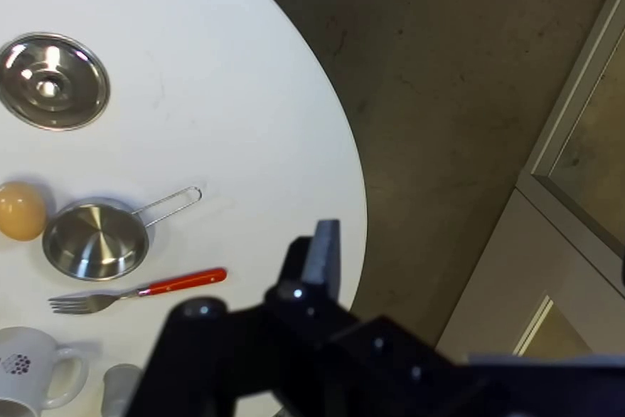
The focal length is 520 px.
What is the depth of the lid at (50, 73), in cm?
47.1
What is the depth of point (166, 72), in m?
0.485
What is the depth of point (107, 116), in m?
0.490
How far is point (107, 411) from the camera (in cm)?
60.1
